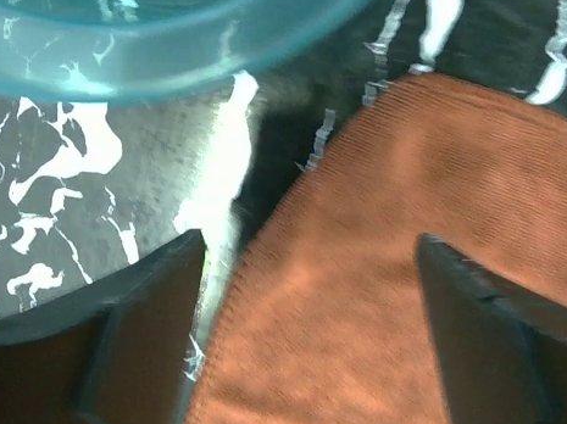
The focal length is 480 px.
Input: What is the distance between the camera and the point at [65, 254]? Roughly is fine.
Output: Around 7in
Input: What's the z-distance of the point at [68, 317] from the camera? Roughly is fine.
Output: Around 3in
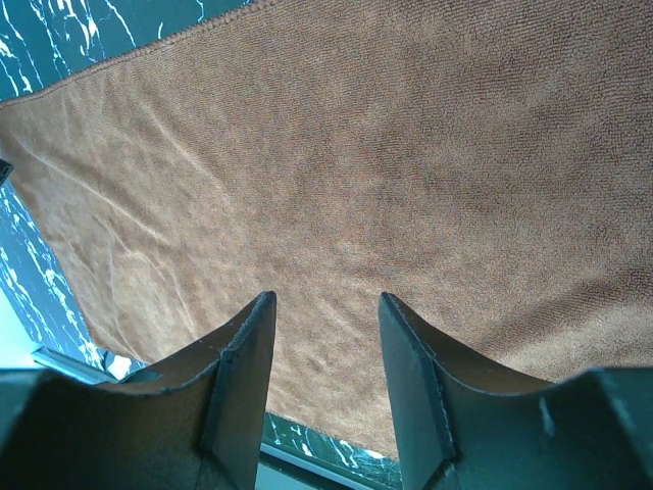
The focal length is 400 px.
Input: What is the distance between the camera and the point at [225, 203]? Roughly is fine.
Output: Around 10in
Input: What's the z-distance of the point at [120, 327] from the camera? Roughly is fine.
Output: Around 18in
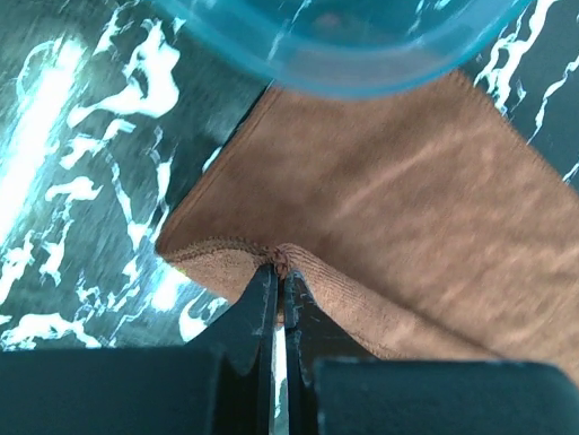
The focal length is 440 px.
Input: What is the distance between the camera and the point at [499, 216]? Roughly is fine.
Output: Around 11in
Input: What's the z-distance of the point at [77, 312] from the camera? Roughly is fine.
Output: Around 9in
